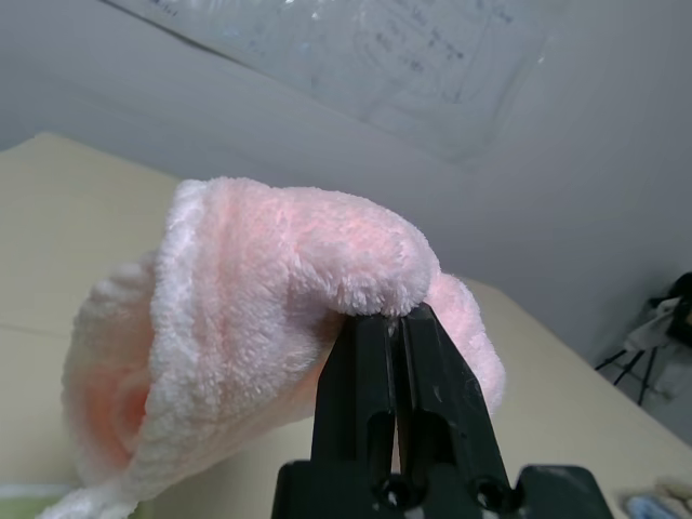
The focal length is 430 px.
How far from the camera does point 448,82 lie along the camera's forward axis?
1290 millimetres

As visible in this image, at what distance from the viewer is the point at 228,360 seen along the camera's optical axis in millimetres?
100

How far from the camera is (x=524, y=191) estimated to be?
5.057 ft

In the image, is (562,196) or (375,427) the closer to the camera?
(375,427)

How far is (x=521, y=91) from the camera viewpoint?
4.480 ft

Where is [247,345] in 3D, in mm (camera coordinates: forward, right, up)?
(101, -24, -19)

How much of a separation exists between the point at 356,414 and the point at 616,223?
1.990 meters

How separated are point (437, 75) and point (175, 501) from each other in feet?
4.225

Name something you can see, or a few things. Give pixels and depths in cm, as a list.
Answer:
- pink towel [261, 314]: 10.3 cm

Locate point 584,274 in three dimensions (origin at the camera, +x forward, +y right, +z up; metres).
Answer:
(1.799, 1.008, -0.029)

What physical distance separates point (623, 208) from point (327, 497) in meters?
1.996

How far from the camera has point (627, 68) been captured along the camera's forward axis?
4.696 feet

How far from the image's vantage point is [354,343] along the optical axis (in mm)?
95

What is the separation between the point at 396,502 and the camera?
0.211ft

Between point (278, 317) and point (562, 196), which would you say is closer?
point (278, 317)

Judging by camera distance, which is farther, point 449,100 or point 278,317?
point 449,100

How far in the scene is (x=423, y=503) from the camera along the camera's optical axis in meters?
0.061

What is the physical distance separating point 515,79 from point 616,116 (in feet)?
1.505
